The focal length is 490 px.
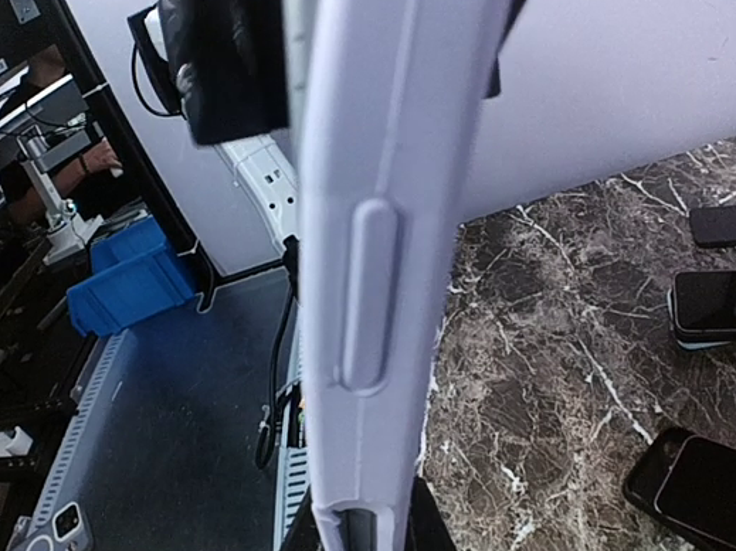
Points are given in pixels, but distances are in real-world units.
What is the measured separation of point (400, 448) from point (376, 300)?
0.021m

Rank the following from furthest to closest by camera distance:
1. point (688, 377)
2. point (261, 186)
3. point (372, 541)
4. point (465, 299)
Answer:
point (465, 299) → point (261, 186) → point (688, 377) → point (372, 541)

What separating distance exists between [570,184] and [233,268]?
1.771 feet

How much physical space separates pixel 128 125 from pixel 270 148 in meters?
0.289

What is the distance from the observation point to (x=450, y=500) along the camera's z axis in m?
0.365

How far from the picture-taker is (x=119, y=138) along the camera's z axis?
598mm

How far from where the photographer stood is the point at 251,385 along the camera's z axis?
549mm

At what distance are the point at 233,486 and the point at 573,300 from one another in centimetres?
39.5

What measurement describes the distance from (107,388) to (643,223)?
76.7cm

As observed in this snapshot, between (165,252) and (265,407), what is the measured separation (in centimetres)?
31.3

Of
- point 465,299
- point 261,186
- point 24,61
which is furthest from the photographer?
point 24,61

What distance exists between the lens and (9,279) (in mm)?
2969

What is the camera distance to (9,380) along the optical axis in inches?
88.20

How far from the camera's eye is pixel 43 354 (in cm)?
242.8

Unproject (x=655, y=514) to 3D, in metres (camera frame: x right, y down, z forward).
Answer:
(0.207, 0.175, 0.281)

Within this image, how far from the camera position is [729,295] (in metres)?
0.368

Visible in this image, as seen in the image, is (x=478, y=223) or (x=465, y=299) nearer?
(x=465, y=299)

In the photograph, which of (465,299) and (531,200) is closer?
(465,299)

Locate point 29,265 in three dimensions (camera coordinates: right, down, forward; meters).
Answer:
(-2.642, -0.047, 3.165)

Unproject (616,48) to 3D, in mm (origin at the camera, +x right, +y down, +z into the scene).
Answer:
(344, -308, 559)

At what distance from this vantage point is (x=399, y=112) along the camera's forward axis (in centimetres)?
4.0

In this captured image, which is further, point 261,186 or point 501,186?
point 501,186

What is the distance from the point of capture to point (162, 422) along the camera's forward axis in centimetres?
54.8
